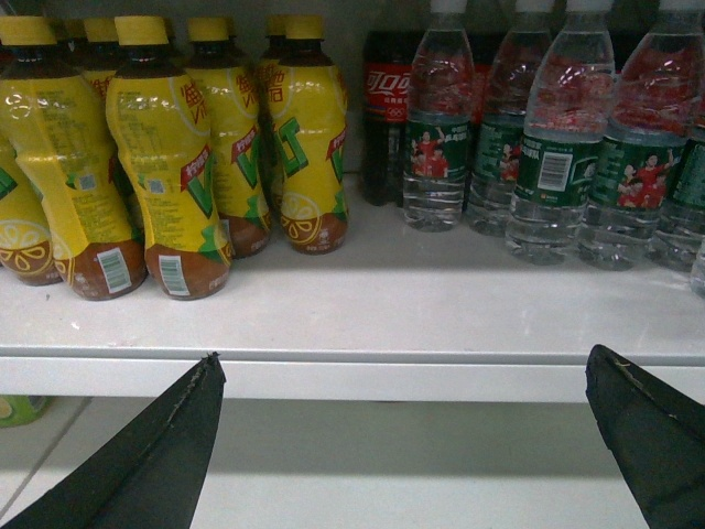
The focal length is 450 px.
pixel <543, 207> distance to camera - 39.1 cm
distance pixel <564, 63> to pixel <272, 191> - 27.4 cm
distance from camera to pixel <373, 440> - 55.7 cm
